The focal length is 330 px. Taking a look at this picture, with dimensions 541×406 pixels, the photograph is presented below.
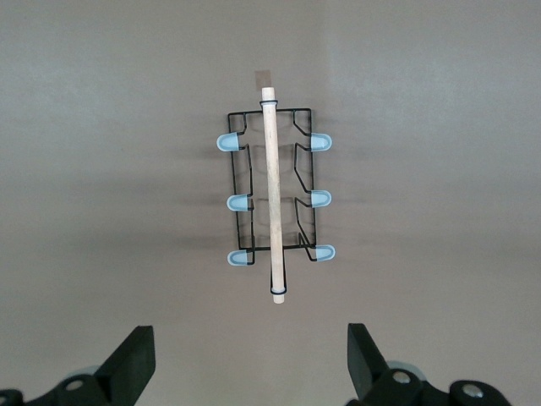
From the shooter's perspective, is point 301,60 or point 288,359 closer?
point 301,60

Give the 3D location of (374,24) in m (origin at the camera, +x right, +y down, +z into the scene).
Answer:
(0.152, -0.272, 0.487)

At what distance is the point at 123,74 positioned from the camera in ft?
1.646

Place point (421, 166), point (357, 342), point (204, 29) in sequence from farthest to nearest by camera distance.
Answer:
point (421, 166), point (204, 29), point (357, 342)

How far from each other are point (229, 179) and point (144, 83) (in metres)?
0.197

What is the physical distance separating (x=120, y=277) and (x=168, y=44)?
0.396 metres

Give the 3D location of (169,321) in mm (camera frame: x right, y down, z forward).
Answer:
(-189, 210, 594)

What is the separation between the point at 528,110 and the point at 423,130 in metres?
0.167

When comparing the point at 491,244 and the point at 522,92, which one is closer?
the point at 522,92

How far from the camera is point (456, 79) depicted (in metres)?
0.503

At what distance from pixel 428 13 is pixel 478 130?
0.196 m

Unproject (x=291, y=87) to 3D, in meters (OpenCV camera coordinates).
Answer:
(0.028, -0.184, 0.506)

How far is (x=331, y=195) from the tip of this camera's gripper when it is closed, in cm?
40.2

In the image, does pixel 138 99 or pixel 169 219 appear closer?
pixel 138 99

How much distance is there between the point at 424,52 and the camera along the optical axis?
495 millimetres

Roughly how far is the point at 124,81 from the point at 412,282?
58.2 cm

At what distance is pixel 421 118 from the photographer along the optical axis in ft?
1.694

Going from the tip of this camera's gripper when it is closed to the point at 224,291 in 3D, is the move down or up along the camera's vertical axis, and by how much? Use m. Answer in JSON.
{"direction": "down", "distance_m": 0.088}

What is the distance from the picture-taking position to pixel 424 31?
0.488 metres

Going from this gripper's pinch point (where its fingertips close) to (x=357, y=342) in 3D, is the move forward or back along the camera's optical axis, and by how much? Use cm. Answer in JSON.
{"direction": "back", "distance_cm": 3.3}

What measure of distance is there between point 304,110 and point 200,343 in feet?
1.489

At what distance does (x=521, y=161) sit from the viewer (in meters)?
0.531

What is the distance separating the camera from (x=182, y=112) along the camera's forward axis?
51.5 cm

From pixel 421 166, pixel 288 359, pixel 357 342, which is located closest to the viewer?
pixel 357 342

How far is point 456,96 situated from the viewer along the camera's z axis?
20.02 inches

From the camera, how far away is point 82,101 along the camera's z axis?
0.511 metres

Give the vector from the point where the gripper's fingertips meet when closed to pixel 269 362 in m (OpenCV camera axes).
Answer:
(0.003, 0.231, 0.449)
